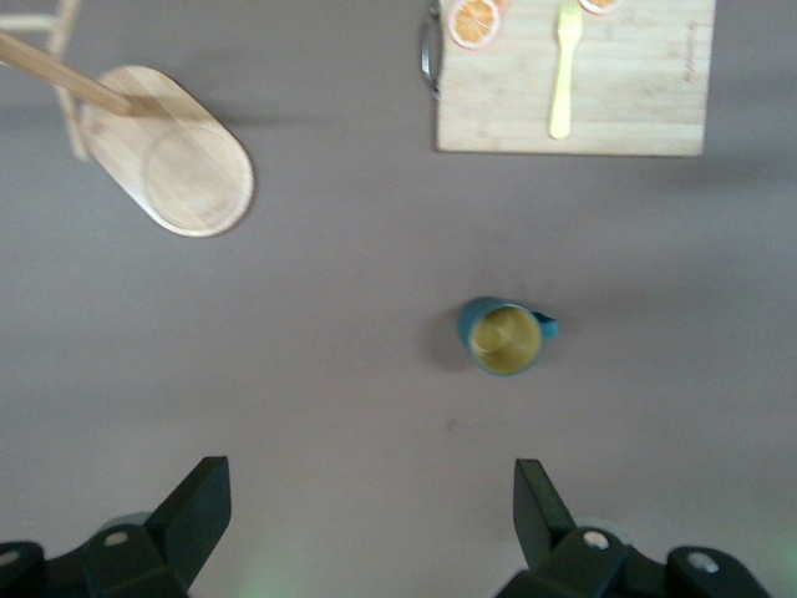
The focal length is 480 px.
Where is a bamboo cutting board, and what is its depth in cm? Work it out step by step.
Position in the image: (643, 55)
Edges: (440, 77), (707, 77)
Apparent size = 707 - 440 = 267 px
Real size ~ 32.8 cm
Depth = focal length * real size / apparent size = 480 * 32.8 / 267 = 59.0 cm
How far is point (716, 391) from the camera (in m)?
0.657
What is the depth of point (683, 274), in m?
0.631
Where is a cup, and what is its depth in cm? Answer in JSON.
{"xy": [504, 335], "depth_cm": 57.7}
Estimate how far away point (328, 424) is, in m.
0.633
